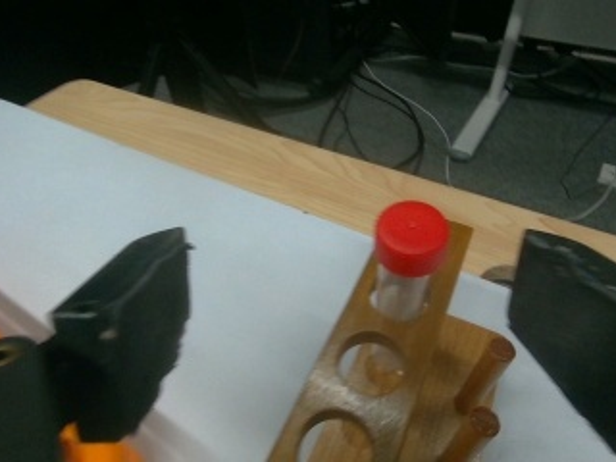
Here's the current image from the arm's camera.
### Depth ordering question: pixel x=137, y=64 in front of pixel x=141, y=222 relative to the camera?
No.

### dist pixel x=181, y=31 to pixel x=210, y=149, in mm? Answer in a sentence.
It's about 1166 mm.

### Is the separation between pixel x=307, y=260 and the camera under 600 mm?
Yes.

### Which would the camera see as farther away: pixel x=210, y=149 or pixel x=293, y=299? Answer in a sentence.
Pixel x=210, y=149 is deeper.

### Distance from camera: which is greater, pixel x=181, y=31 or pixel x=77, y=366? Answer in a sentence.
That would be pixel x=181, y=31.

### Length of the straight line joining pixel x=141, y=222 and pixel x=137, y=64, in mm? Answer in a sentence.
I get 1295 mm.

